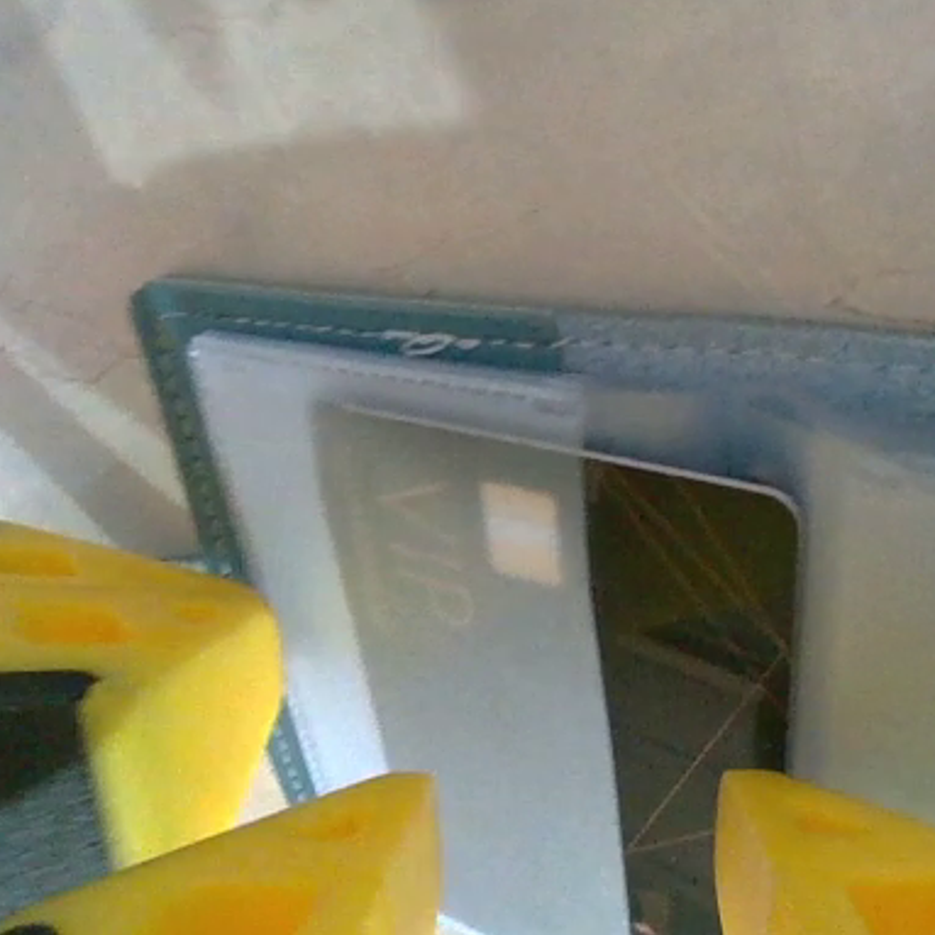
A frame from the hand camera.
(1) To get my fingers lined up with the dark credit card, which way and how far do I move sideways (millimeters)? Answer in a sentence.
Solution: In the left-right direction, the dark credit card is displaced from the claw by 12mm to the right.
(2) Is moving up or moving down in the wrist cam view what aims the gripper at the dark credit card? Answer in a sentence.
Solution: As shown by the wrist cam, the gripper reaches the dark credit card in aim by moving up.
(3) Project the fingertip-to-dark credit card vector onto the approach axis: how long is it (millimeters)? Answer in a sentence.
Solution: The approach depth from the fingertips to the dark credit card is about 8mm.
